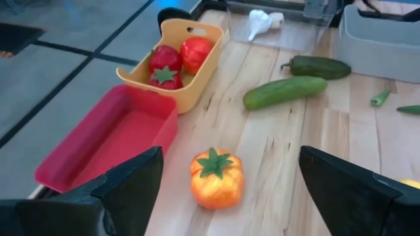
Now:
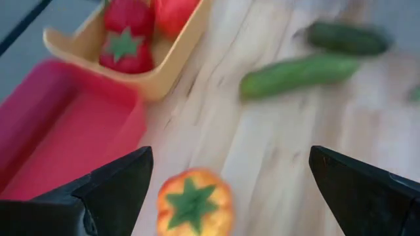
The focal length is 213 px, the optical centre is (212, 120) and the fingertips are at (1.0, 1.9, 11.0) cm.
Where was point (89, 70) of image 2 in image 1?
[143, 88]
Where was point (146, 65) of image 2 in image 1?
[179, 87]
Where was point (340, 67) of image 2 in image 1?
[314, 83]
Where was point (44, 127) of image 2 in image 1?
[107, 132]
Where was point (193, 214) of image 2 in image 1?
[216, 169]
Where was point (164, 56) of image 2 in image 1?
[191, 79]
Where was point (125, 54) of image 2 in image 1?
[166, 81]
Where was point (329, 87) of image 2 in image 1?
[309, 98]
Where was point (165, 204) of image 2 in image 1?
[197, 166]
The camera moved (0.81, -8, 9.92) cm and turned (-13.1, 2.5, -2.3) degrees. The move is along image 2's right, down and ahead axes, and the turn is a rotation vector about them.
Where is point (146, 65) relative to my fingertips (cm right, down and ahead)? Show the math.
Match in image 1: (179, 87)
Lens distortion: small
Without the rotation = (179, 87) rotated by (13.1, -2.5, 2.3) degrees = (169, 32)
Shift in y = 32 - 65 = -33 px
Pixels from centre = 32 - 120 = -88 px
Depth = (focal length * move down - pixels from centre * move ahead) / shift = (213 * (-8) - (-88) * 9.92) / (-33) = (-1704 - (-872.96)) / (-33) = -831.04 / (-33) = 25.2 cm
Right of the camera = (x - centre x) * depth / focal length = (146 - 212) * 25.2 / 213 = -7.8 cm
Down from the camera = (y - centre y) * depth / focal length = (65 - 120) * 25.2 / 213 = -6.5 cm
From the fingertips = (right, down, depth) - fingertips = (-7.8, -6.5, 25.2) - (1.0, 1.9, 11.0) = (-8.8, -8.4, 14.2) cm
Between the fingers? no
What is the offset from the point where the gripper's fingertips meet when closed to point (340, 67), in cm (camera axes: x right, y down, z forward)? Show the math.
Match in image 1: (314, 83)
Lens distortion: small
Without the rotation = (314, 83) rotated by (13.1, -2.5, 2.3) degrees = (312, 35)
Shift in y = 35 - 67 = -32 px
Pixels from centre = 35 - 120 = -85 px
Depth = (focal length * move down - pixels from centre * move ahead) / shift = (213 * (-8) - (-85) * 9.92) / (-32) = (-1704 - (-843.2)) / (-32) = -860.8 / (-32) = 26.9 cm
Right of the camera: about 16.4 cm
Down from the camera: about -6.7 cm
From the fingertips = (right, down, depth) - fingertips = (16.4, -6.7, 26.9) - (1.0, 1.9, 11.0) = (15.4, -8.6, 15.9) cm
Between the fingers? no
